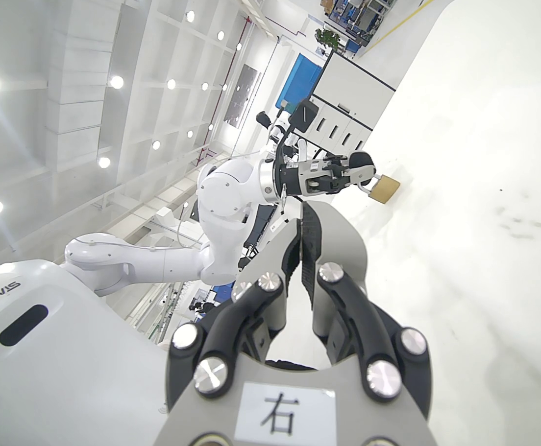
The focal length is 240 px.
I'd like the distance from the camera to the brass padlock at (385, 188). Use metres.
~0.368 m
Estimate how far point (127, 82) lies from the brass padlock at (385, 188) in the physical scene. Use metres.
~4.356 m
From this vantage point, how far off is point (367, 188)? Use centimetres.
~40.7 cm
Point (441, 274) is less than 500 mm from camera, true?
yes
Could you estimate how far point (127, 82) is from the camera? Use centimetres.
~345.8 cm
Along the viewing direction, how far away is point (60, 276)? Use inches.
~15.9 in
